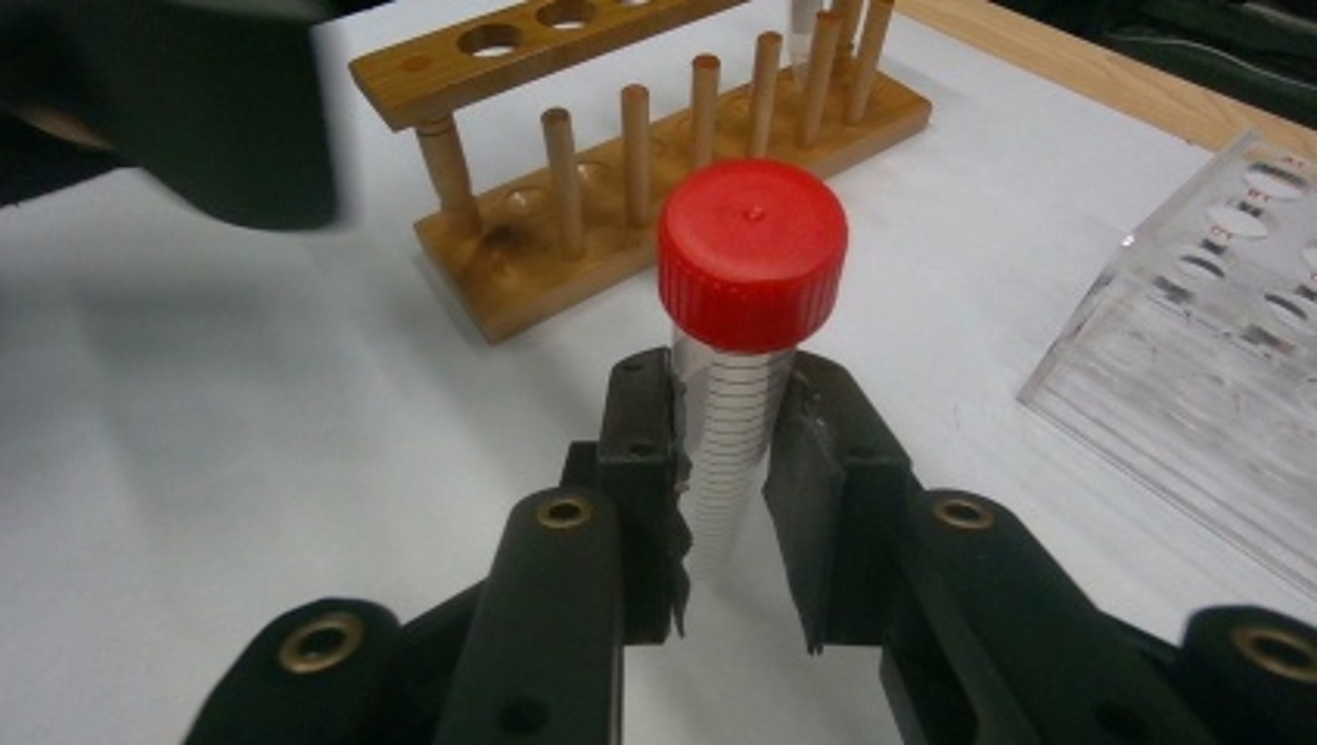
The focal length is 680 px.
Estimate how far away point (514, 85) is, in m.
0.223
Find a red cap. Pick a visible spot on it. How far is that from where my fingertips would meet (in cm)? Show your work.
Where the fingertips would meet: pixel (710, 410), depth ≈ 11.2 cm
Red cap: pixel (753, 225), depth ≈ 5.9 cm
Forward = object depth - fingertip depth = 5.9 - 11.2 = -5.3 cm
Right of the fingertips ≈ 0.0 cm
Down from the fingertips ≈ -1.9 cm
Straight-line distance = √(forward² + right² + down²) = √((-5.3)² + 0.0² + (-1.9)²) = 5.6 cm
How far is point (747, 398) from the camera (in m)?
0.083
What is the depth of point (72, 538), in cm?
20.9
